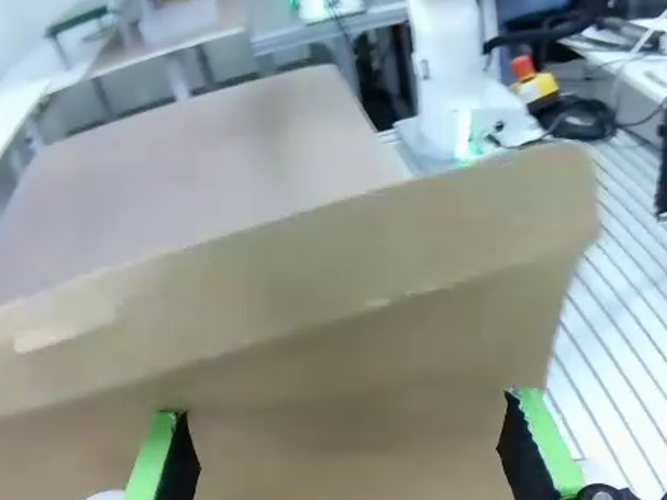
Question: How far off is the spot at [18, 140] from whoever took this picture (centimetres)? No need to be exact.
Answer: 118 cm

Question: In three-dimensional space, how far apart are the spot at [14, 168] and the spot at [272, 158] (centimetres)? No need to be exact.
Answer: 84 cm

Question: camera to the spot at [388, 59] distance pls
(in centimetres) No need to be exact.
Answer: 231 cm

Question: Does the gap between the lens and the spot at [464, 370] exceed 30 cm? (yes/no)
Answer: No

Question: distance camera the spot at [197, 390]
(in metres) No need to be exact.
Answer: 0.13 m

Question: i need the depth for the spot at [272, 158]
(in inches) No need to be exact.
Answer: 29 in

